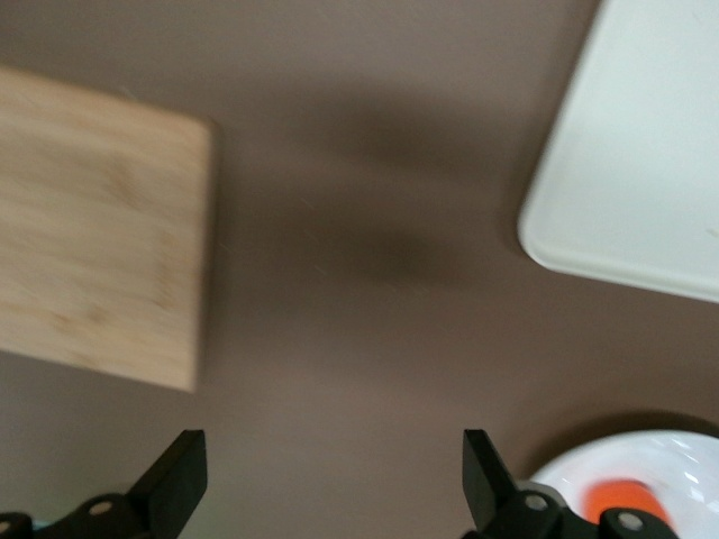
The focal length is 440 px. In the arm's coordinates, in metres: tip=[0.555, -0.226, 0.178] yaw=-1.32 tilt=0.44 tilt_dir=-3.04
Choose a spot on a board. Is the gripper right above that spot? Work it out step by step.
Board: pixel (106, 174)
Going straight down, the gripper lands at: (364, 233)
Error right in the picture ≈ -0.176 m
Error up in the picture ≈ 0.050 m
Picture right, in the arm's axes = (cos(yaw), sin(yaw)) = (cos(-1.32), sin(-1.32)) = (0.248, -0.969)
Picture up, in the arm's axes = (-sin(yaw), cos(yaw)) = (0.969, 0.248)
Move = error right * picture right + error up * picture up = -0.176 * (0.248, -0.969) + 0.050 * (0.969, 0.248) = (0.005, 0.183) m
Goal = tip + move = (0.555, -0.226) + (0.005, 0.183) = (0.560, -0.043) m
Distance to move = sqrt(0.005^2 + 0.183^2) = 0.183 m
Lined up (within 0.02 m)? 0.183 >= 0.02, so no
